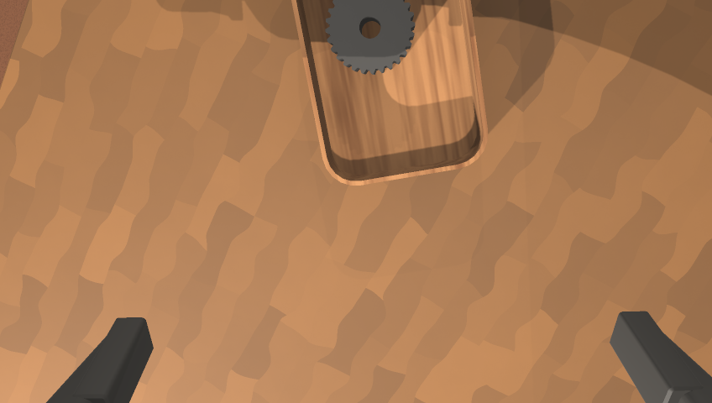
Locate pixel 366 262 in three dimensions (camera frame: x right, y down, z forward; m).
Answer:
(0.007, 0.041, 0.347)

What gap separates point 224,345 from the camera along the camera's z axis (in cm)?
36.8

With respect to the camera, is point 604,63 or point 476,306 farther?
point 476,306

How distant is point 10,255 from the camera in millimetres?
366

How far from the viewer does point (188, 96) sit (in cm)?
33.3

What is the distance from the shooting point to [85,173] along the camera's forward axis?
0.35 meters

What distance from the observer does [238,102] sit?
331 mm

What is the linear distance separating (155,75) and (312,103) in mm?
111

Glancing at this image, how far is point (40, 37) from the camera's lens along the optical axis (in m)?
0.33

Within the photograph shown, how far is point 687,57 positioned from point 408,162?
0.17m

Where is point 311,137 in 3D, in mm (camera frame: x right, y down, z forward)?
(-29, -41, 333)

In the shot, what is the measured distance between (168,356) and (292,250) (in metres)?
0.12

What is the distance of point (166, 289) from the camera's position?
0.36 m

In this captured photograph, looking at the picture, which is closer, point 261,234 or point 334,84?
point 334,84

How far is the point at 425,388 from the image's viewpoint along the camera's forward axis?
364 millimetres

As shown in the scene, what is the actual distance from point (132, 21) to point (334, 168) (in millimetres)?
159

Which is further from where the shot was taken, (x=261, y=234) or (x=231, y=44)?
(x=261, y=234)
